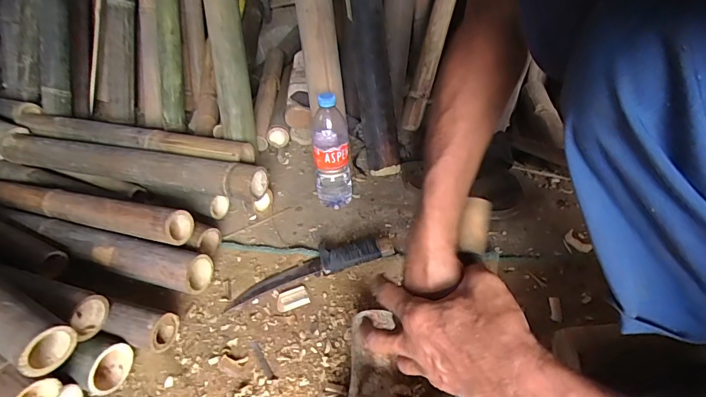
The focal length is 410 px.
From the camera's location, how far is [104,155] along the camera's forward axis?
805 mm

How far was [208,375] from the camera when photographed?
0.566 m

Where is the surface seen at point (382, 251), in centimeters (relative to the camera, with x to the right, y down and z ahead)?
(5.1, 9.1, 69.2)

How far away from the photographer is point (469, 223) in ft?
1.352

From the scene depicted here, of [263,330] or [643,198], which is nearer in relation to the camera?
[643,198]

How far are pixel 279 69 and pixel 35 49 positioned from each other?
0.639 metres

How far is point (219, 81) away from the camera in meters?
0.813

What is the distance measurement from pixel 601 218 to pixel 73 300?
1.998ft

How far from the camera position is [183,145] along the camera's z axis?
0.808 meters

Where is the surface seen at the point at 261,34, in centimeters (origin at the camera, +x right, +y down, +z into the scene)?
(-26.6, -47.9, 118.4)

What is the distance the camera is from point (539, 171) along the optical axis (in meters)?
0.866

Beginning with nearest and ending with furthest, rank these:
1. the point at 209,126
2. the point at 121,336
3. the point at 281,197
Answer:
the point at 121,336
the point at 281,197
the point at 209,126

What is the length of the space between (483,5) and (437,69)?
62.9 cm

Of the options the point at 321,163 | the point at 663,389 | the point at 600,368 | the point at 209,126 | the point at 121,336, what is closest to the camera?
the point at 663,389

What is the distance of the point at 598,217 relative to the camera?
0.914 ft

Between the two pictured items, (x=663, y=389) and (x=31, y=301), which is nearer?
(x=663, y=389)

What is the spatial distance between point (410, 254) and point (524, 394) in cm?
15.1

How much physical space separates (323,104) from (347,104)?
0.280 metres

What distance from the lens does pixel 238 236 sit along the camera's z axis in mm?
776

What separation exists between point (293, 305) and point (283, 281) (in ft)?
0.166

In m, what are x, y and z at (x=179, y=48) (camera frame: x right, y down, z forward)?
(-0.447, -0.387, 1.044)

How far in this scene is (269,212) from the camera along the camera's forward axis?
2.661 ft

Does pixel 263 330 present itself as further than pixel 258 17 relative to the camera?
No
